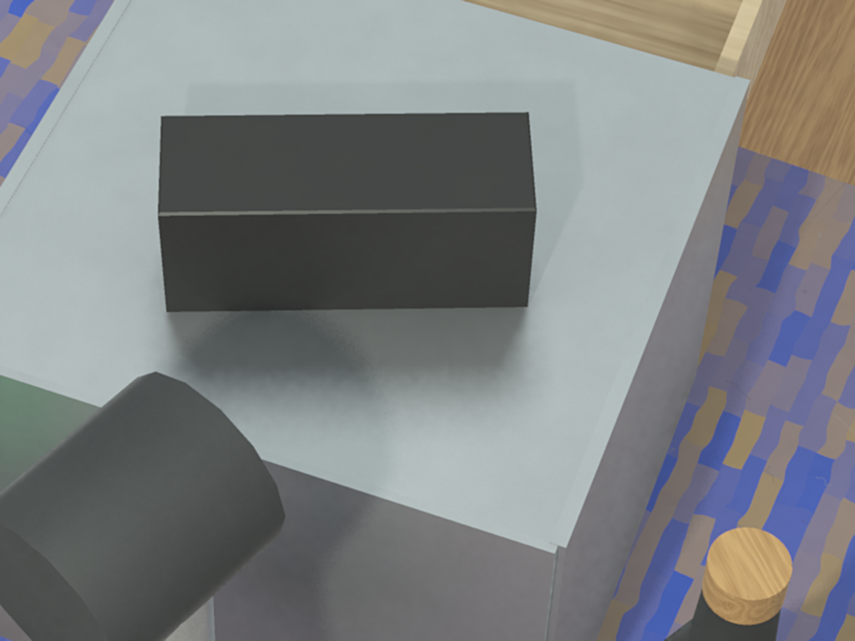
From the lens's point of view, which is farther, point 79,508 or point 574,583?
point 574,583

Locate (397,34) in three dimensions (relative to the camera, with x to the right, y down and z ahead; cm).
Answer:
(-1.3, -12.0, 109.6)

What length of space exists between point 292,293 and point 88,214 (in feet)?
0.31

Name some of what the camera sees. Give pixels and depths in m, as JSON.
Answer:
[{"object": "block", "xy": [346, 211], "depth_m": 0.960}]

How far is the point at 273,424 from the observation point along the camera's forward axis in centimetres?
97.5

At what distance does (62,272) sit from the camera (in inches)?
39.98

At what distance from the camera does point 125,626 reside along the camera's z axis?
753mm

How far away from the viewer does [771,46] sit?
2397 millimetres

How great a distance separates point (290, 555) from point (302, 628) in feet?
0.18

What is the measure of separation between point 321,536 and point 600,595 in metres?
0.18

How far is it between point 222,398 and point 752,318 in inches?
14.91

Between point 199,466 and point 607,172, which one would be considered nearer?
point 199,466

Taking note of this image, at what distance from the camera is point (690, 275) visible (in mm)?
1084

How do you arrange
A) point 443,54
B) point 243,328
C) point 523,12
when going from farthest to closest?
1. point 523,12
2. point 443,54
3. point 243,328

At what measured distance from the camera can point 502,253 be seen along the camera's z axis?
3.224 feet

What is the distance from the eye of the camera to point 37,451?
1.02 m

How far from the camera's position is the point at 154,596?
0.76 metres

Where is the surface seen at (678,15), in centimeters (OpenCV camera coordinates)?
(12.0, -14.6, 124.4)
